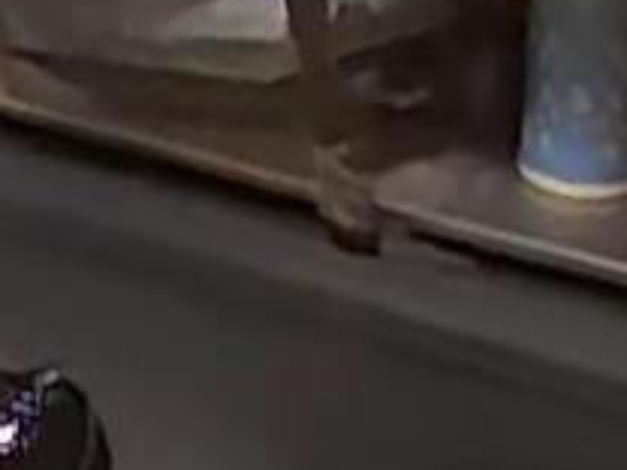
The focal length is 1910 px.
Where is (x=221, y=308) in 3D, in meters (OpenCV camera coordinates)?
(-0.054, 0.043, 1.119)

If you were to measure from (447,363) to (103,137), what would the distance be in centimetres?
27.3

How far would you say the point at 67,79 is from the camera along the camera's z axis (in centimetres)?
111.6

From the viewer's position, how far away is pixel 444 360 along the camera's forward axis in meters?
0.947

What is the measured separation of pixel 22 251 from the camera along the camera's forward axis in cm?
104.0

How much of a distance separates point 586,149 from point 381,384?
21.1 cm

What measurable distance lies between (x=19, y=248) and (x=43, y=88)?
0.123 m

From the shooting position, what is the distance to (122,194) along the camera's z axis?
41.78 inches

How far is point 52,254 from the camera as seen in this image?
1.041 m

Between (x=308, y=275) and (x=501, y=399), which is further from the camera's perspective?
(x=308, y=275)

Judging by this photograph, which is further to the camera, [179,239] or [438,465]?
[179,239]

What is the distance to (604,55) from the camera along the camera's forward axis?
102.4 cm

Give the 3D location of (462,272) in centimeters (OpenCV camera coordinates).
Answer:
(8.2, 2.1, 105.3)

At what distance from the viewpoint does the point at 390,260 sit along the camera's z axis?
3.444ft

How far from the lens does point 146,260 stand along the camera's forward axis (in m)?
1.074

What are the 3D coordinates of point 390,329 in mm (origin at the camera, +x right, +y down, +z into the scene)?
(38, 47, 945)

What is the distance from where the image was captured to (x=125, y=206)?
3.468ft

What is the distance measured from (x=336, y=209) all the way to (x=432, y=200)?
2.72 inches

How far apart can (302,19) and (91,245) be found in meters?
0.178

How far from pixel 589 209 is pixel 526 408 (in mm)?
168
